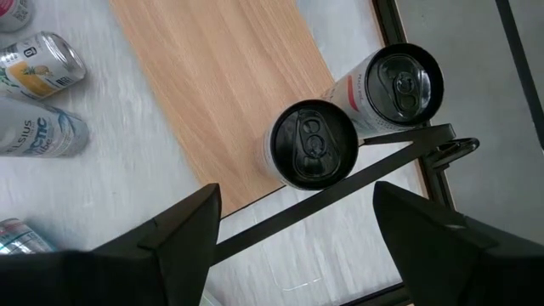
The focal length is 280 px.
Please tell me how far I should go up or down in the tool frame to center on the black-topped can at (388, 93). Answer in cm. 3.0 up
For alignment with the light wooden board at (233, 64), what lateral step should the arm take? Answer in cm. 5.2 to the left
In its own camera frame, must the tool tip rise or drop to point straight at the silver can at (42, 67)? up
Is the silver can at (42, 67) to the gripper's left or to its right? left
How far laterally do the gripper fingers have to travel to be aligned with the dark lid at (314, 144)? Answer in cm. 1.6 to the right
